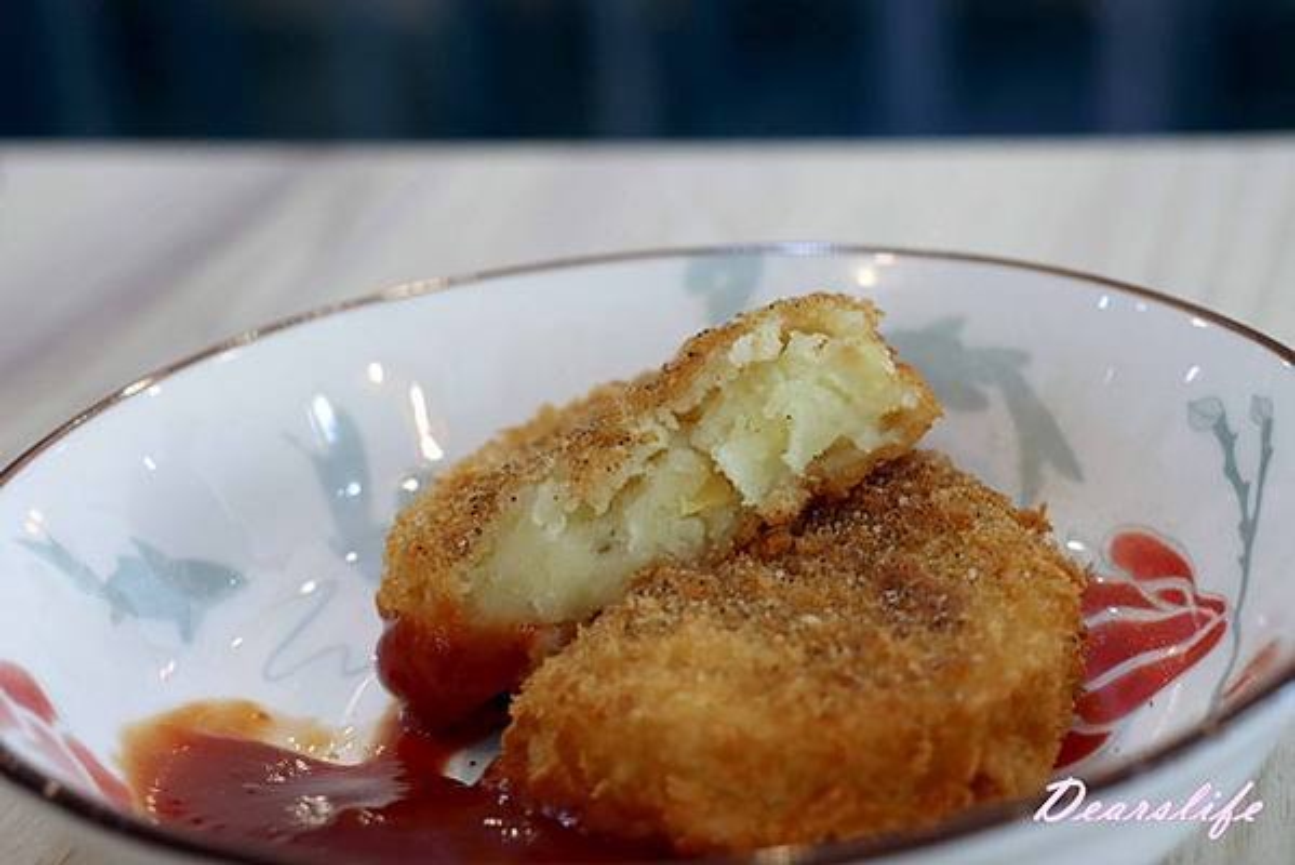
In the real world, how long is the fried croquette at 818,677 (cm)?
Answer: About 6.5 centimetres
